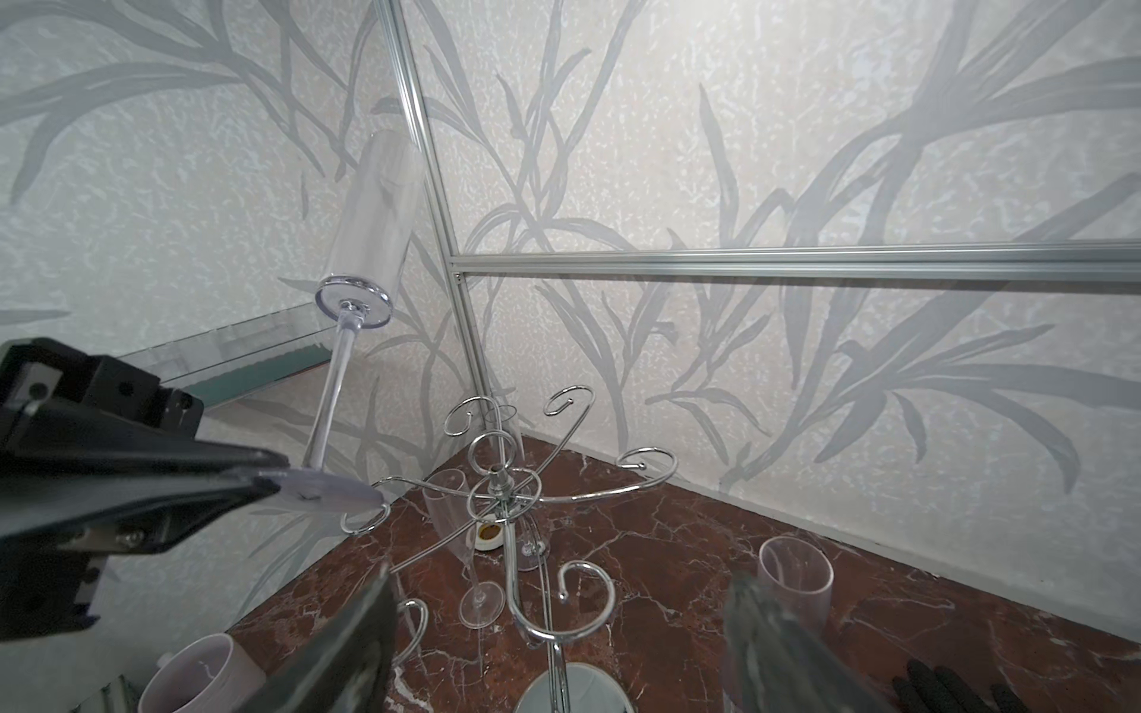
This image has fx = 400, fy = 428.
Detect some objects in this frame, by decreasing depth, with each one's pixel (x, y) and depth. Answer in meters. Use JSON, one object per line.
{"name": "white mug", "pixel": [213, 674], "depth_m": 0.508}
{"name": "clear drinking glass", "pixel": [795, 571], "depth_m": 0.354}
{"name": "clear drinking glass", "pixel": [358, 288], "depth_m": 0.232}

